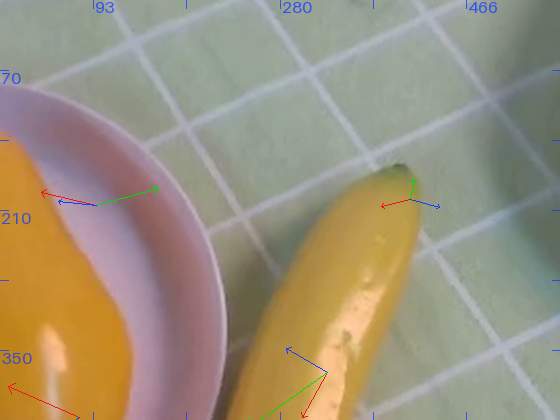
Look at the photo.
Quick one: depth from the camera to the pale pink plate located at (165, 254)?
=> 38.5 centimetres
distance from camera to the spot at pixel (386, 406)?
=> 36.3 centimetres
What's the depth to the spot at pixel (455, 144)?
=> 41.0 centimetres
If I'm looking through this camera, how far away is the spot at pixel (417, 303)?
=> 38.1 centimetres
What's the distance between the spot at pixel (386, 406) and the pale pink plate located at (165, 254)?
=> 8.4 centimetres
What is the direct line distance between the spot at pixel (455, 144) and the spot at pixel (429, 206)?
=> 2.5 centimetres
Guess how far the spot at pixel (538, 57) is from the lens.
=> 42.8 centimetres
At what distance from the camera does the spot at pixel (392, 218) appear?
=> 36.5 centimetres
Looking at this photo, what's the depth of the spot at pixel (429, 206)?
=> 39.8 centimetres
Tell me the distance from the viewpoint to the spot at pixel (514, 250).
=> 39.0 centimetres
